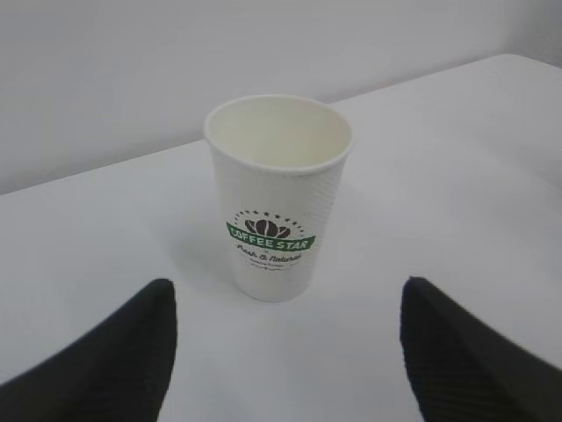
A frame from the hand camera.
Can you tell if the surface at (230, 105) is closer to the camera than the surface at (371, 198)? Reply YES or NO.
YES
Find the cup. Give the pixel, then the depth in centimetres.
(278, 194), 22.0 cm
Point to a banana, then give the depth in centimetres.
I don't see the banana anywhere in the frame.
